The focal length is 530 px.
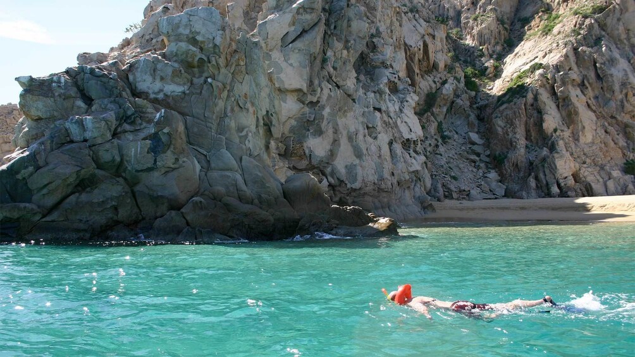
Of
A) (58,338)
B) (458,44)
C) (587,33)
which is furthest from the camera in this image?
(458,44)

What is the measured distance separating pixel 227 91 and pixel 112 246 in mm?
8314

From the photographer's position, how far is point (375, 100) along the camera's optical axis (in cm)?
3088

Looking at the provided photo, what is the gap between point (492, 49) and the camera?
154ft

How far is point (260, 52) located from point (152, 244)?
10.9m

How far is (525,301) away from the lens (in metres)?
7.68

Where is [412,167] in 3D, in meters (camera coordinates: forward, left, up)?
(31.75, -5.73, 0.65)

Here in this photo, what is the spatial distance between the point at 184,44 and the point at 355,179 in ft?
36.6

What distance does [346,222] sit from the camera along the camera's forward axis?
1947cm

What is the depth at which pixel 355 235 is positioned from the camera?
1869 centimetres

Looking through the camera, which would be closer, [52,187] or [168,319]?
[168,319]

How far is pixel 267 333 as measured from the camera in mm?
6703

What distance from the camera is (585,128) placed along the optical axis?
35.8 metres

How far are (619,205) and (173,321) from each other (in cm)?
2619

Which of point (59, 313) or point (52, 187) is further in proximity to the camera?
point (52, 187)

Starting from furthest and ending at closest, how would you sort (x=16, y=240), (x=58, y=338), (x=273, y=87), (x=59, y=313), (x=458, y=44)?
1. (x=458, y=44)
2. (x=273, y=87)
3. (x=16, y=240)
4. (x=59, y=313)
5. (x=58, y=338)

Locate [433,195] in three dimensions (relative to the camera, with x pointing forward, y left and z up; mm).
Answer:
(33969, -7479, -1100)

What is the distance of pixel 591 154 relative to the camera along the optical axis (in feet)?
115

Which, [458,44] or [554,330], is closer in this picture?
[554,330]

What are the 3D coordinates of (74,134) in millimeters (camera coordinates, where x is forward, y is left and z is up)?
(17031, 7837, 1430)

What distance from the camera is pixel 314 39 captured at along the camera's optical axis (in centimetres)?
2636

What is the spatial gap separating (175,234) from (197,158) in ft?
10.7

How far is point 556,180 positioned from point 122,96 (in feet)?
88.7
